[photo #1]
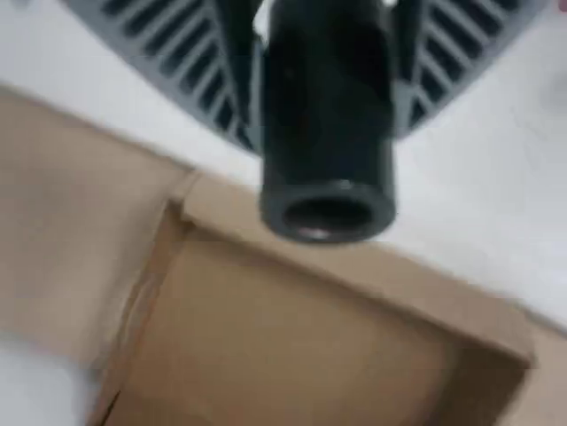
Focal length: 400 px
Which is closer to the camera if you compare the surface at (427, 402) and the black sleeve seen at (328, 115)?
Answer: the black sleeve seen at (328, 115)
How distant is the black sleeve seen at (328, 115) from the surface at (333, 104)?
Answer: 0.4 cm
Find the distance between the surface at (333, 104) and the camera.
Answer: 10.3 cm
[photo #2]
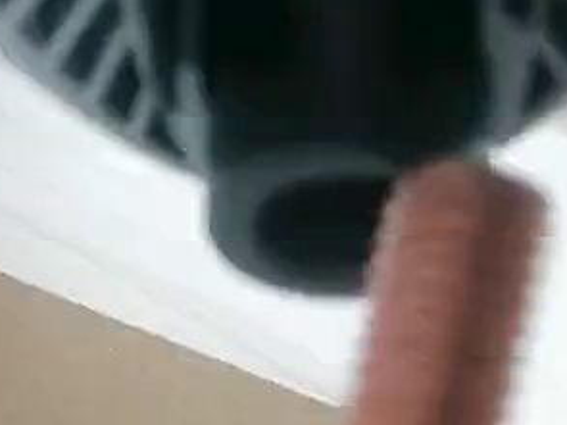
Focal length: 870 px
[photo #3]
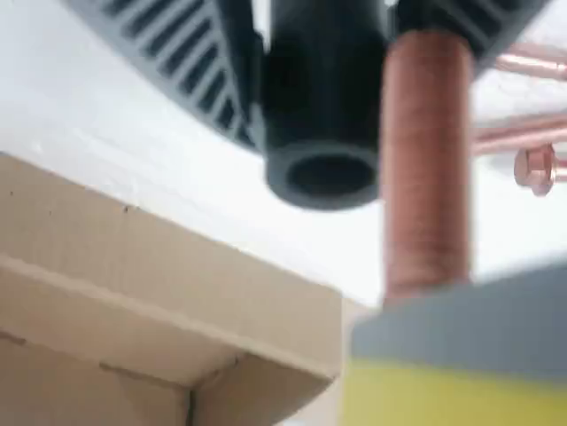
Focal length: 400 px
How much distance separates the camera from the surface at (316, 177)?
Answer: 11.8 cm
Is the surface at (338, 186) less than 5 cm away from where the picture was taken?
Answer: no
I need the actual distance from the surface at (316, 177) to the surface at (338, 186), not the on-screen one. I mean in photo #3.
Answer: 0.7 cm
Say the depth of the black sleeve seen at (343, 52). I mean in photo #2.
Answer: 10.6 cm
